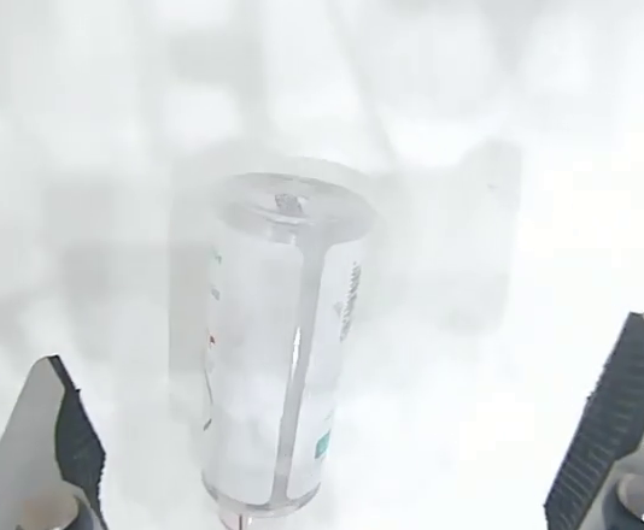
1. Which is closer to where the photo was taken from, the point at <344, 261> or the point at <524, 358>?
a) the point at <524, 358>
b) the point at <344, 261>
b)
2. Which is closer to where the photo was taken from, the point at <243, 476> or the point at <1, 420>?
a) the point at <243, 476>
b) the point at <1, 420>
a)
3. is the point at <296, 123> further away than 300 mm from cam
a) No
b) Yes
a)
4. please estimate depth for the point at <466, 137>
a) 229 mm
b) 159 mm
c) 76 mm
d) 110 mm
b)
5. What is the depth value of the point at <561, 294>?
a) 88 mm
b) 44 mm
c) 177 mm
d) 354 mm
c)
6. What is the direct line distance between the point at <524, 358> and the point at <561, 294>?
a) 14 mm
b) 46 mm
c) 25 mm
c)
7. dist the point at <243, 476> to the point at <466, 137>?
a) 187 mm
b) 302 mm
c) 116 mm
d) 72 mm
c)
